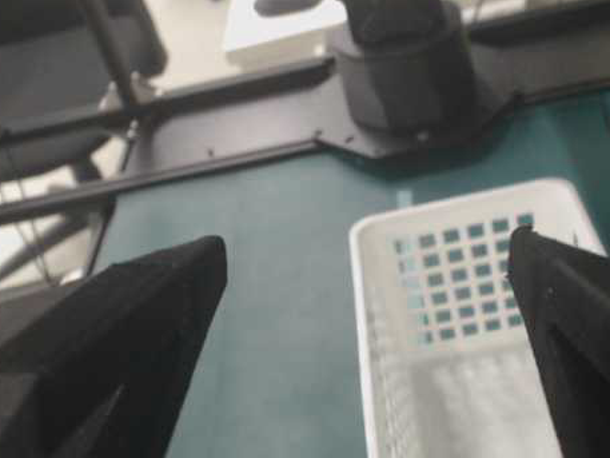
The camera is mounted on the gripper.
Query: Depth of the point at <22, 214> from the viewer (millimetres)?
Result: 885 mm.
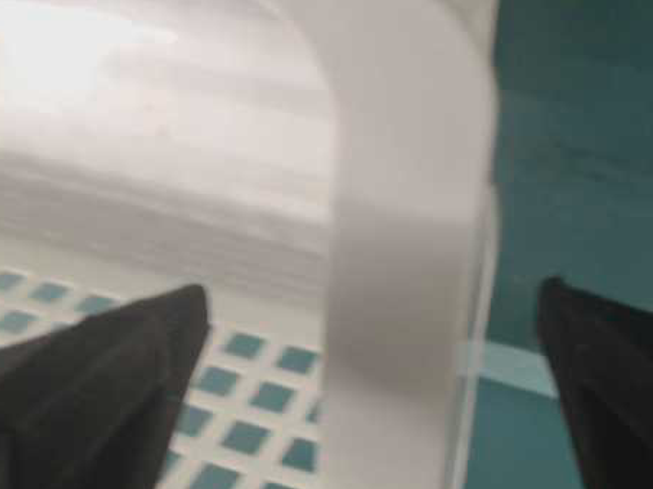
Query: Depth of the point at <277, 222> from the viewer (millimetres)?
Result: 248 mm.
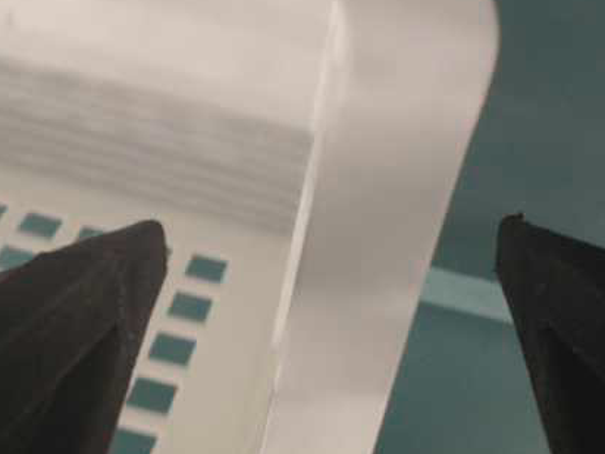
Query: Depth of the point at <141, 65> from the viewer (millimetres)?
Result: 246 mm.
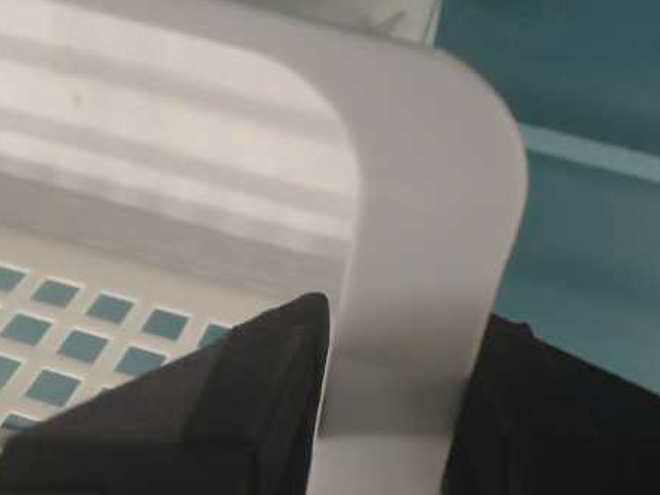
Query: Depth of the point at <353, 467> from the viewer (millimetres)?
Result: 135 mm.
